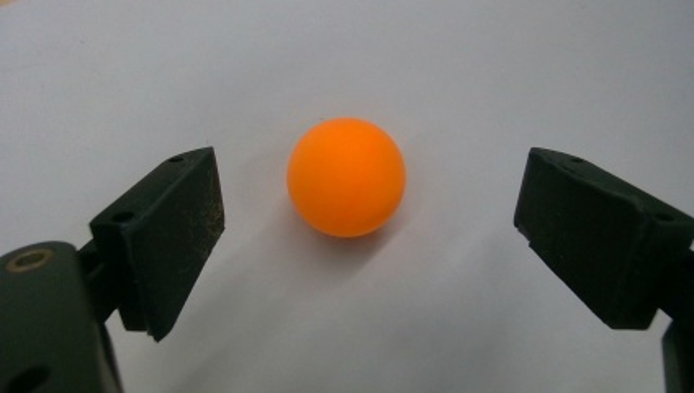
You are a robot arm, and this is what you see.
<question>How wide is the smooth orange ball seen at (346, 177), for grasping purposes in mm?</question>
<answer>about 39 millimetres</answer>
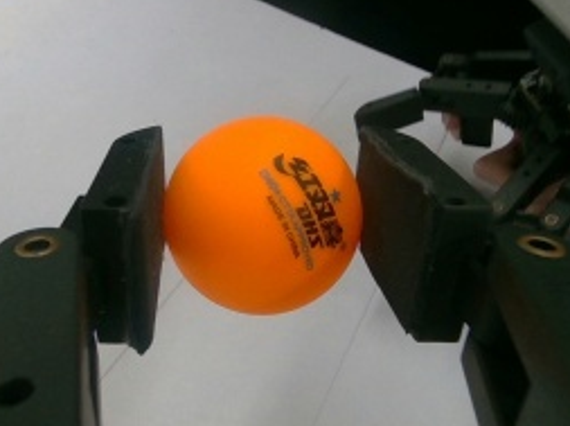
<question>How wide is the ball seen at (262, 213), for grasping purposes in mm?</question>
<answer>about 44 millimetres</answer>
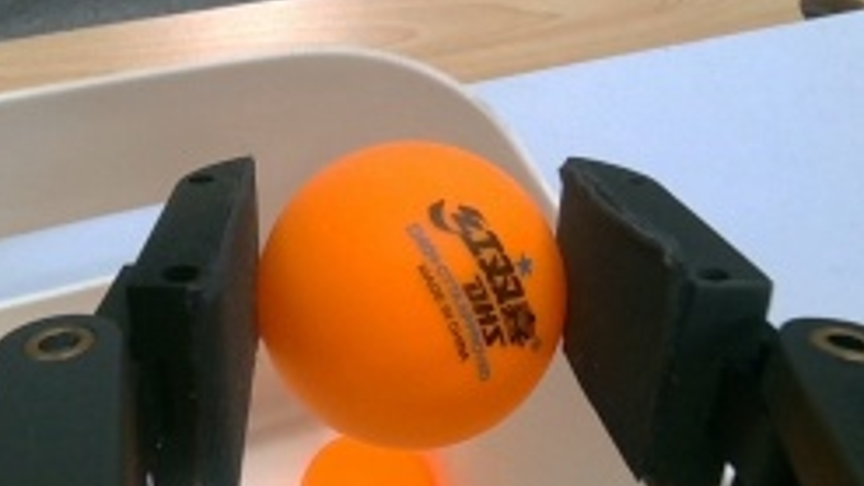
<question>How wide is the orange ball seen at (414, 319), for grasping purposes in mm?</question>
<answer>about 44 millimetres</answer>
